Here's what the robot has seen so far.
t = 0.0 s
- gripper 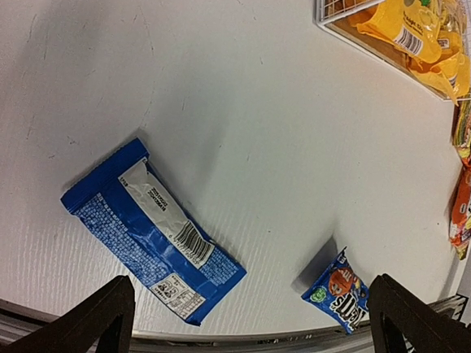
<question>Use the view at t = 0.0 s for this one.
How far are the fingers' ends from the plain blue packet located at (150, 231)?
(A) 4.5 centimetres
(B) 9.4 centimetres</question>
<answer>(B) 9.4 centimetres</answer>
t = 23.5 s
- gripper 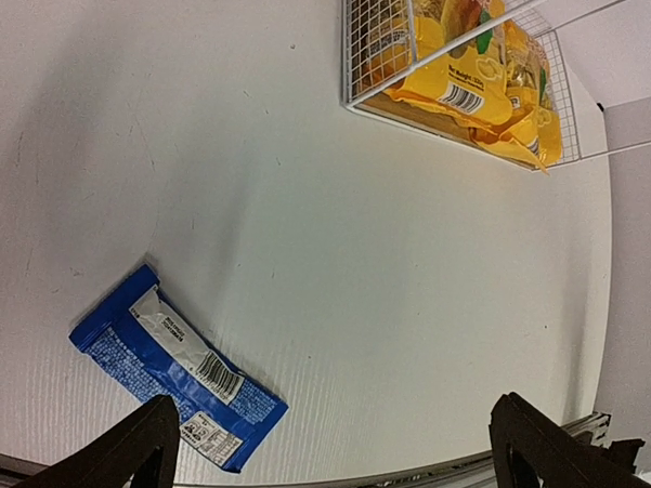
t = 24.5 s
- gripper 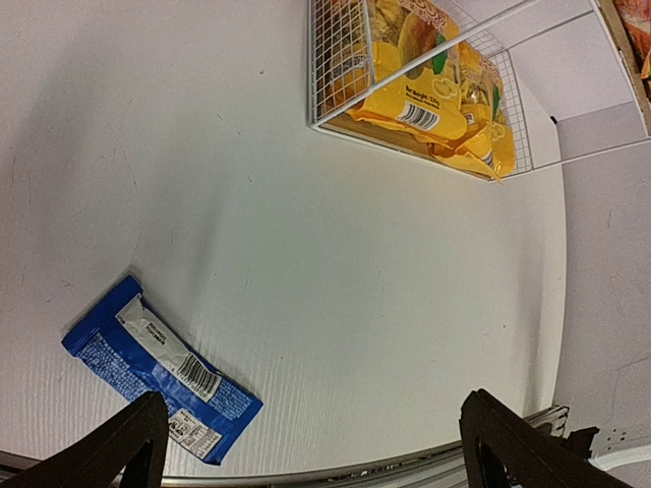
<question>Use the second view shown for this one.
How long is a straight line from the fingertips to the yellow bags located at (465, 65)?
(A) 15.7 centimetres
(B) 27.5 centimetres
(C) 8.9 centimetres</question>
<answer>(B) 27.5 centimetres</answer>
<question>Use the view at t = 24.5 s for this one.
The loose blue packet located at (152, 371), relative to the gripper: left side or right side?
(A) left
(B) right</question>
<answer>(A) left</answer>
